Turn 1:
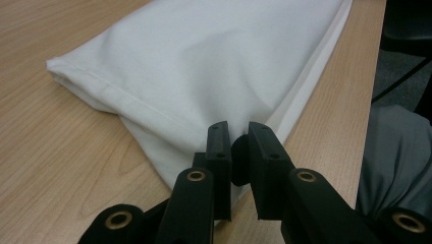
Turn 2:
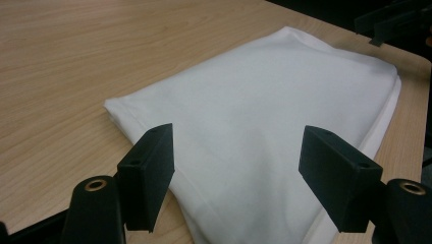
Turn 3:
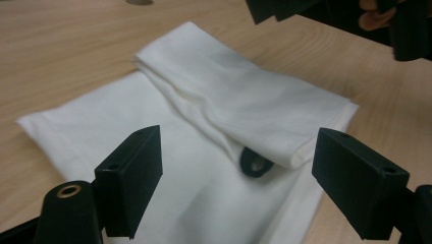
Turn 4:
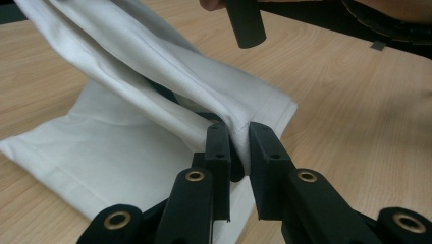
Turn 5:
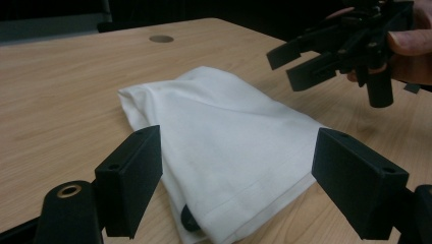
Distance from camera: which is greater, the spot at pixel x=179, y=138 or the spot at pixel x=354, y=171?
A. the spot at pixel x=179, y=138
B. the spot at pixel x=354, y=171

A

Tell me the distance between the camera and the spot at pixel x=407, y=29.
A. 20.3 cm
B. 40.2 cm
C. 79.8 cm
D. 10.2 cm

A

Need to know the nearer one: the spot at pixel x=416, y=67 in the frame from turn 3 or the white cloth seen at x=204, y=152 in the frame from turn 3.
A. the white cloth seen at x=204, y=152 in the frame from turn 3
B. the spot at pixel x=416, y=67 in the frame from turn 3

A

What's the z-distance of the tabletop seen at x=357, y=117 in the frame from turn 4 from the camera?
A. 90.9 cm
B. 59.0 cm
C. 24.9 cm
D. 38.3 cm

C

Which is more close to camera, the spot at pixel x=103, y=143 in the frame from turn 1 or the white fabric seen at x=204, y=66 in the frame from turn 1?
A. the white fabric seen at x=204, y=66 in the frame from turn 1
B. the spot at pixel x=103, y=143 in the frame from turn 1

B

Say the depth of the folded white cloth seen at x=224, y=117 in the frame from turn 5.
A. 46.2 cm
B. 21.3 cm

B

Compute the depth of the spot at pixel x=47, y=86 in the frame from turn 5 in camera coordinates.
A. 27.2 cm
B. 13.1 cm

A

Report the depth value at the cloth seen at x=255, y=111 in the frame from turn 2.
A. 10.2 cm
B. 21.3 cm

B

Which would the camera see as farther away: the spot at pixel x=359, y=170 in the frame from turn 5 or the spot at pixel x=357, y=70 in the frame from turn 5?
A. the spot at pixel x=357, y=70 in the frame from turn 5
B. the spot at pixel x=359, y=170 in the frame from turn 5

A

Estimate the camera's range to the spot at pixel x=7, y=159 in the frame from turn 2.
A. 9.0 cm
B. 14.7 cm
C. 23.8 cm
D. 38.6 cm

B

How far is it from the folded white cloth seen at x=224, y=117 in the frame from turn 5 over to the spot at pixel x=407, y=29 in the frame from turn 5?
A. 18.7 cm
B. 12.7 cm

A

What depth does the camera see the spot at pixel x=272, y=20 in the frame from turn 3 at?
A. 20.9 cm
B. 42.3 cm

B

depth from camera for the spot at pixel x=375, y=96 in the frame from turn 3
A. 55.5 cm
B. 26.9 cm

B

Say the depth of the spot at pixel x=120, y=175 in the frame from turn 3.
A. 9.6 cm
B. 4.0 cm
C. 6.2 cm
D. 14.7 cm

C

